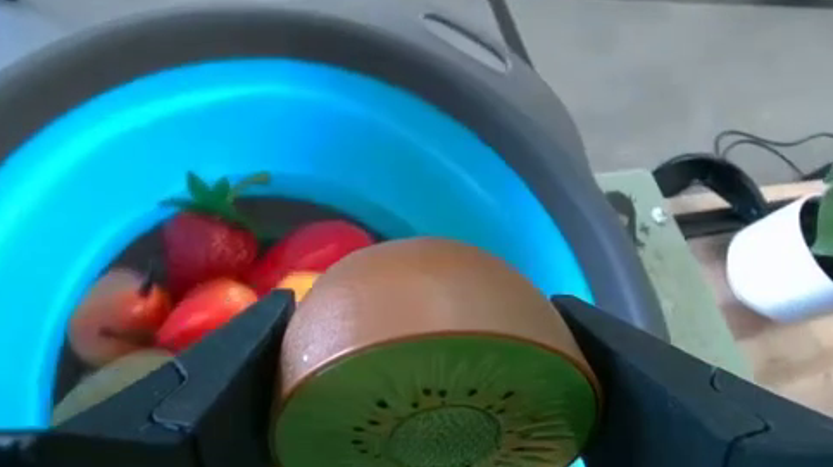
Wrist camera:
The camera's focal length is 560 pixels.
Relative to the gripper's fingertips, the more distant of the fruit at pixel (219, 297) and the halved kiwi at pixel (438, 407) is the fruit.
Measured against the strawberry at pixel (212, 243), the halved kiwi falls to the right in the image.
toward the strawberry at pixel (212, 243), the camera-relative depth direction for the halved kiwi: farther
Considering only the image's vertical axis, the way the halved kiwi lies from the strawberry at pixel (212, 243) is down.
